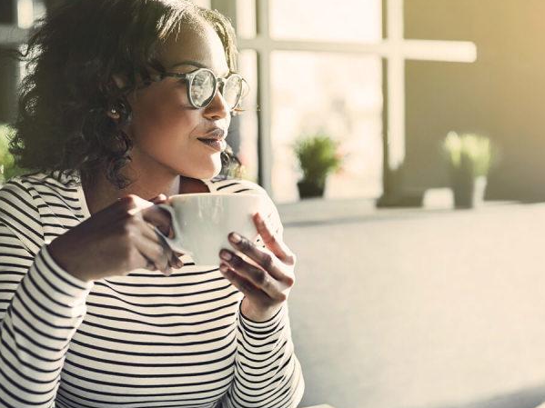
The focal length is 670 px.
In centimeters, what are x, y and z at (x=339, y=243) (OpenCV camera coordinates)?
(18, 11, 178)

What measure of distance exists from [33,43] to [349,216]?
122 centimetres

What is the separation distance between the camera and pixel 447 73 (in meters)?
2.61

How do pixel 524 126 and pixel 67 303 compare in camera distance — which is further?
pixel 524 126

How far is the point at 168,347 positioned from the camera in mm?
1009

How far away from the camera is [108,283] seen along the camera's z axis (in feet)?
3.27

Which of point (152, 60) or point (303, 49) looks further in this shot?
point (303, 49)

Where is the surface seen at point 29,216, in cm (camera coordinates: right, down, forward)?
(-36, 2, 98)

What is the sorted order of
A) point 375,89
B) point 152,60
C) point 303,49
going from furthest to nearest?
point 375,89 > point 303,49 > point 152,60

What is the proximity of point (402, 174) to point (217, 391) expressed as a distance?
1.64 meters

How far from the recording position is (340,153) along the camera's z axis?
2.32 meters

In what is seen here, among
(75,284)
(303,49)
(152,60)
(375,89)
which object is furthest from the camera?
(375,89)

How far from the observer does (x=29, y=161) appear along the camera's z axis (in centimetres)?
115

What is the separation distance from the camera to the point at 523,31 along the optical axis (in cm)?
251

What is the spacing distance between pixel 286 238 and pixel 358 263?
243mm

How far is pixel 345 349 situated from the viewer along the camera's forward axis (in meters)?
1.73

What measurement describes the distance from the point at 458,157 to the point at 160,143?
156 cm

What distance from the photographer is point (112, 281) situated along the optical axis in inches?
39.4

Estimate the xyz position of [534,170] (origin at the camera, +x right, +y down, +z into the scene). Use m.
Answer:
(0.97, -0.13, 2.52)

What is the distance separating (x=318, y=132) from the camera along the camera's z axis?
2.29m

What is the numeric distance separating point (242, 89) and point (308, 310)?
31.1 inches

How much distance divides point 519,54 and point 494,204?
587 mm

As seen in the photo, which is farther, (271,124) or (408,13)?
(408,13)
